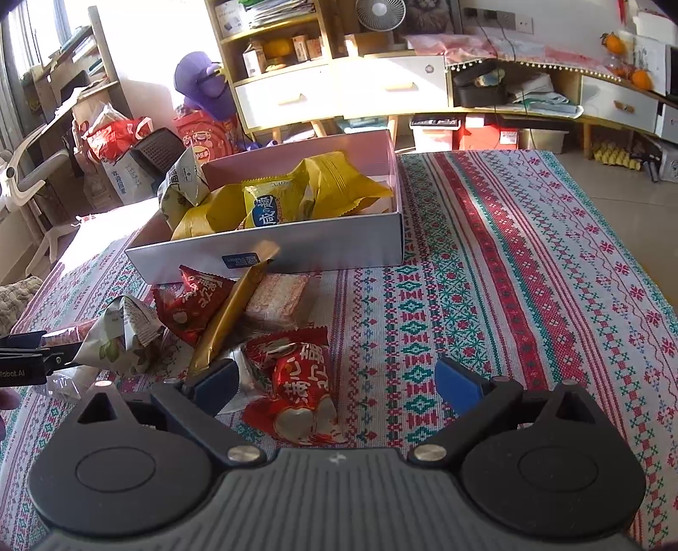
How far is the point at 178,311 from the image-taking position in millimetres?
189

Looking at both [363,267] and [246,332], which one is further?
[363,267]

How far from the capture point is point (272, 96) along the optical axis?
0.94m

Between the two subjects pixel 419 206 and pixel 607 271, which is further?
pixel 419 206

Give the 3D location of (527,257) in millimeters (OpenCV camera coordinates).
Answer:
(144, -23, 206)

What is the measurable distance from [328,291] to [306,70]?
972mm

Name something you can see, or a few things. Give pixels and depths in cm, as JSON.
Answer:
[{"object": "open white box", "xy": [318, 246], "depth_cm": 21.7}, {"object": "gold bar-shaped wrapper", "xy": [231, 316], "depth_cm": 18.5}, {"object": "red foil snack pack", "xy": [297, 388], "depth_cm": 13.9}, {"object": "wrapped wafer block", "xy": [278, 299], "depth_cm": 19.2}, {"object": "crumpled white pouch", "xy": [123, 335], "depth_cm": 17.6}]

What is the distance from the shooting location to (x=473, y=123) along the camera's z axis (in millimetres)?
919

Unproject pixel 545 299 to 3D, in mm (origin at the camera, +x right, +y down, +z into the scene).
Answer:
(138, 8, 176)

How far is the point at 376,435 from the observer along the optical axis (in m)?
0.14

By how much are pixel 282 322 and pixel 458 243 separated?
14.4cm

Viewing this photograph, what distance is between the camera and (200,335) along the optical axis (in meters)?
0.20

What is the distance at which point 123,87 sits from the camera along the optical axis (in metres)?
1.12

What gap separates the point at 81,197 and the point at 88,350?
179.1 centimetres

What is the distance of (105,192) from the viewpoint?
1.28 meters

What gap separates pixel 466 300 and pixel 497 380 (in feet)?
0.36

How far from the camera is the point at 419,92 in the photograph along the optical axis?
87.0 centimetres

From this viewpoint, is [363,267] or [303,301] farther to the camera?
[363,267]
